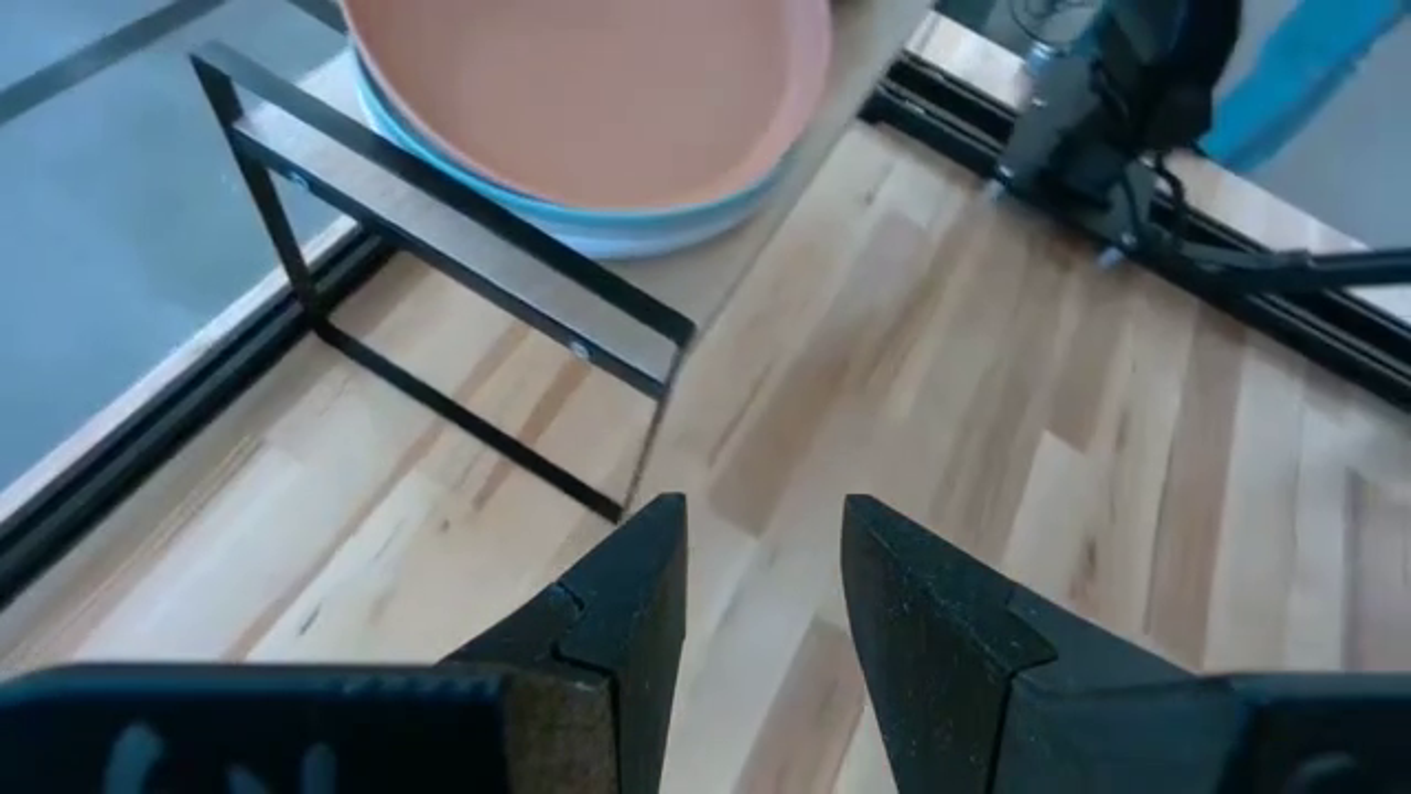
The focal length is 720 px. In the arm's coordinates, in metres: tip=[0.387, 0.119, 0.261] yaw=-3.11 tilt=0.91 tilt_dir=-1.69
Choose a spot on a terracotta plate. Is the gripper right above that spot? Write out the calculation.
Terracotta plate: at (614, 102)
Where the gripper would land: (624, 737)
Offset right in the picture ≈ -0.034 m
Offset up in the picture ≈ 0.201 m
Picture right, in the arm's axes = (cos(yaw), sin(yaw)) = (cos(-3.11), sin(-3.11)) = (-1.000, -0.032)
Picture up, in the arm's axes = (-sin(yaw), cos(yaw)) = (0.032, -1.000)
Move = offset right × picture right + offset up × picture up = -0.034 × (-1.000, -0.032) + 0.201 × (0.032, -1.000) = (0.040, -0.200) m
Goal = tip + move = (0.387, 0.119) + (0.040, -0.200) = (0.427, -0.081) m
Length of the move = √(0.040² + (-0.200)²) = 0.204 m
Lined up (within 0.02 m)? 0.204 ≥ 0.02, so no
